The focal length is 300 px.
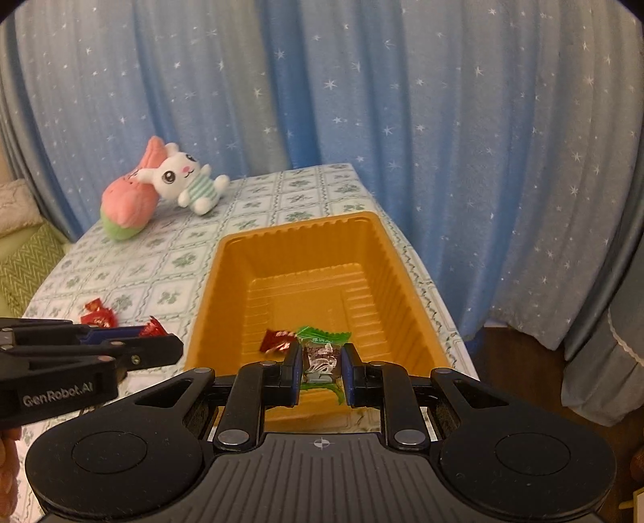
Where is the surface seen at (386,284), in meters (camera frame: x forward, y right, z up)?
(0.315, 0.069, -0.006)

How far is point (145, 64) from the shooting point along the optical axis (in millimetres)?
675

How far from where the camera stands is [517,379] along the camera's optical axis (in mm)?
963

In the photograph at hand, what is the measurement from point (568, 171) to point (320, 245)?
855mm

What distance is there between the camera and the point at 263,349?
1.001 feet

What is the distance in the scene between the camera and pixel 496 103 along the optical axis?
0.55 metres

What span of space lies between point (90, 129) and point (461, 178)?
50.91 inches

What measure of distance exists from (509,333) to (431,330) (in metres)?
1.18

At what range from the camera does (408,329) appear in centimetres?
25.4

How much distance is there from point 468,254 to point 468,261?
2.6cm

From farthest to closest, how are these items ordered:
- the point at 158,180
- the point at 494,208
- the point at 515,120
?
the point at 494,208 > the point at 515,120 > the point at 158,180

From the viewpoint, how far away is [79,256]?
1.886 feet

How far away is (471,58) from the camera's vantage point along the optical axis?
0.51 meters

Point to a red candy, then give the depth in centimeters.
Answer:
(276, 342), 30.5 centimeters

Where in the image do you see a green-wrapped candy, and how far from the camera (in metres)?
[322,354], 0.129 metres

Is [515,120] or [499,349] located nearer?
[515,120]

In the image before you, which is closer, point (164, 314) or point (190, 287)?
point (164, 314)

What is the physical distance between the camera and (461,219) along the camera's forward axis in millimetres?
805

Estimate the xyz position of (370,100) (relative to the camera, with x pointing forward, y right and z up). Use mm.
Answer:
(669, 126, 457)
